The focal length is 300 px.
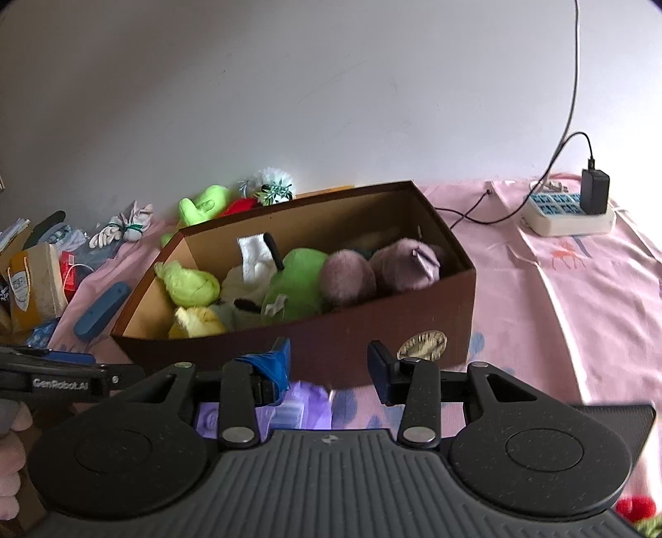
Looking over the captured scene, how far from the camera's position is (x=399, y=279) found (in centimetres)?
20.4

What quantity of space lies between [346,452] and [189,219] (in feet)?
1.915

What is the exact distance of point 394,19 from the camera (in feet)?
1.387

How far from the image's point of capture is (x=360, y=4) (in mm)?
412

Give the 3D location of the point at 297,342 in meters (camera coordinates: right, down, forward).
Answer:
(-0.022, 0.051, 0.209)

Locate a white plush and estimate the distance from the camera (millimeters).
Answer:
(253, 269), 317 millimeters

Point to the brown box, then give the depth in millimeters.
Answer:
[345,336], 211 millimeters

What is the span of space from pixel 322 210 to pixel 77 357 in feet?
1.063

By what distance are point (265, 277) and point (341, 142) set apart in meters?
0.386

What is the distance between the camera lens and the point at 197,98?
0.563 m

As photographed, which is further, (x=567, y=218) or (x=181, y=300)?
(x=567, y=218)

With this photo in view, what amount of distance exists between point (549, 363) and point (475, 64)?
53.1 cm

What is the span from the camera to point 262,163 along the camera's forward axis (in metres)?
0.639

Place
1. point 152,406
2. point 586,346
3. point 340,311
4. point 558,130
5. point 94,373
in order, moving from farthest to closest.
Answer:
point 558,130
point 586,346
point 340,311
point 94,373
point 152,406

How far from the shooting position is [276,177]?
60.0 centimetres

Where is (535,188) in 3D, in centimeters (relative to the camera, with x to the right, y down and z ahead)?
(37.3, -14.5, 45.4)

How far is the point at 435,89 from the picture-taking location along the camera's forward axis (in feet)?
1.620

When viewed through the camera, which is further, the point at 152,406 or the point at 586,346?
the point at 586,346

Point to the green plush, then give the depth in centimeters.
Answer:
[298, 285], 28.0 centimeters

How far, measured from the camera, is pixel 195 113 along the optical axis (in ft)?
1.915
